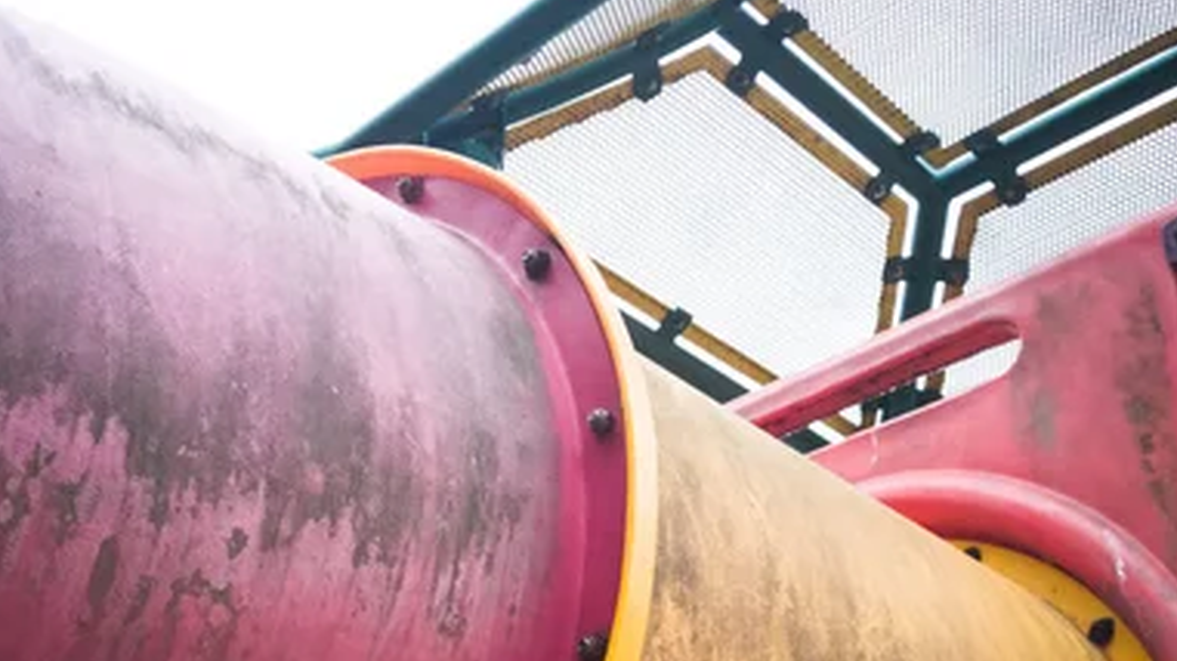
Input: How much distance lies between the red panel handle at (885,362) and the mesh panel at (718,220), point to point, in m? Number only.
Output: 0.77
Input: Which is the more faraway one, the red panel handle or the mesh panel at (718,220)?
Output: mesh panel
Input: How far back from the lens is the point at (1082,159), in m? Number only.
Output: 3.81
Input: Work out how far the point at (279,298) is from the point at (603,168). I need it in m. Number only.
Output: 1.99
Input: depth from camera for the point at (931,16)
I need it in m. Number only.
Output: 3.54
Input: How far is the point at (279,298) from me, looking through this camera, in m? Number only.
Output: 1.88
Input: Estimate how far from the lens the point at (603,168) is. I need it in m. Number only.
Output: 3.77
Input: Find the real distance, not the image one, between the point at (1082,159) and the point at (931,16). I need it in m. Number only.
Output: 0.44
